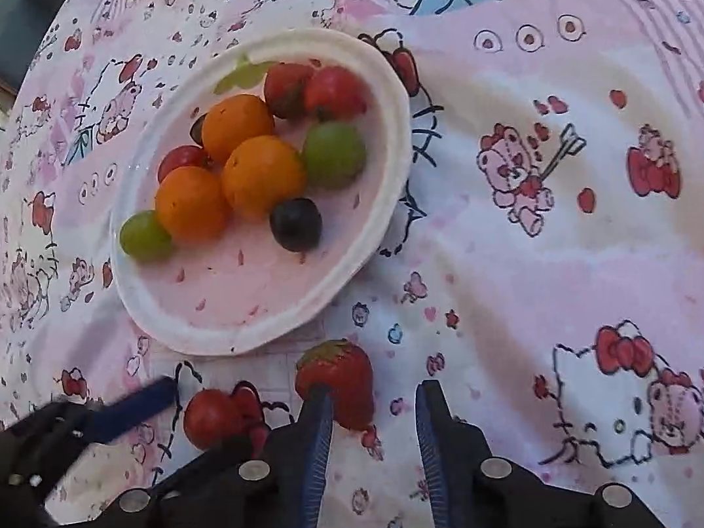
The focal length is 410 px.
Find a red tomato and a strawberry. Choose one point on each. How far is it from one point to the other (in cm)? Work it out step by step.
Red tomato: pixel (334, 94), depth: about 18.1 cm
Strawberry: pixel (342, 365), depth: about 15.0 cm
Gap across the image: about 12.5 cm
Depth gap = 18.1 - 15.0 = 3.1 cm
Total distance = sqrt(gap across the image^2 + depth gap^2) = sqrt(12.5^2 + 3.1^2) = 12.9 cm
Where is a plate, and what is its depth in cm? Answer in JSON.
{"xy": [232, 295], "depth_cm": 20.5}
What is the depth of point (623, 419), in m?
0.113
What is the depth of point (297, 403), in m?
0.178
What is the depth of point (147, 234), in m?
0.205
